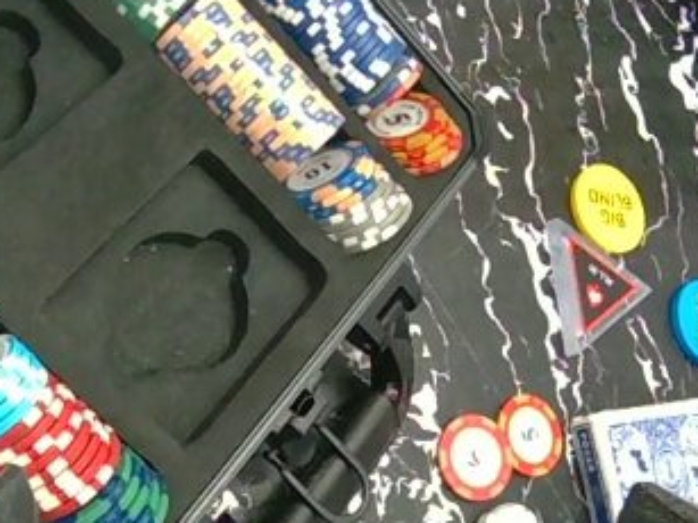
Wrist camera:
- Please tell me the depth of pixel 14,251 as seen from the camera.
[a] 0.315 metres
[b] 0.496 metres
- [a]
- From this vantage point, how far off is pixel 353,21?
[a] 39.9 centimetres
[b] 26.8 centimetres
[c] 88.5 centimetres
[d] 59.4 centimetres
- [a]
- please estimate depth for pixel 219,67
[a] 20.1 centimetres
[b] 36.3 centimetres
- [b]
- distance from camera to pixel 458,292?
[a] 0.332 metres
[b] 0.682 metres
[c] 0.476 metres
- [c]
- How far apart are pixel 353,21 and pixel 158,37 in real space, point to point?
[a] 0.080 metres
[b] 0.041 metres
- [a]
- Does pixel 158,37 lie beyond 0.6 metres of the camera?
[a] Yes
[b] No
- [b]
